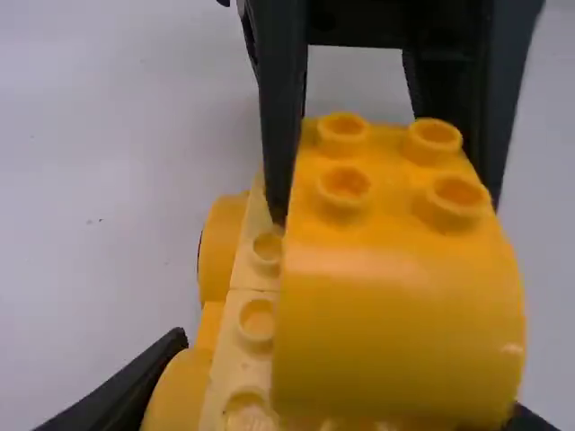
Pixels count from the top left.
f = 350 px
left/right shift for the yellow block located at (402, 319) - 0.014 m right
